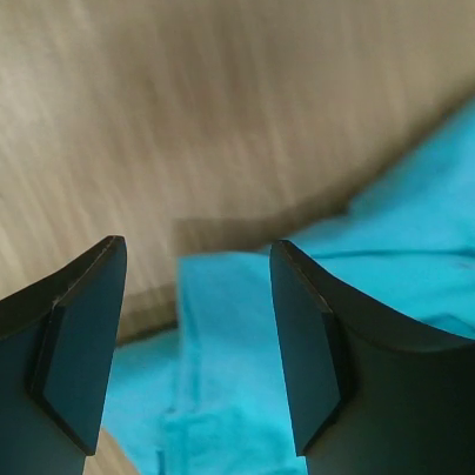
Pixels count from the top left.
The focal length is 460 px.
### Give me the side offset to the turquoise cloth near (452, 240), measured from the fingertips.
That's 0.130 m to the right.

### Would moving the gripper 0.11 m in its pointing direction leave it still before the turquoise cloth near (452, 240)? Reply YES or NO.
NO

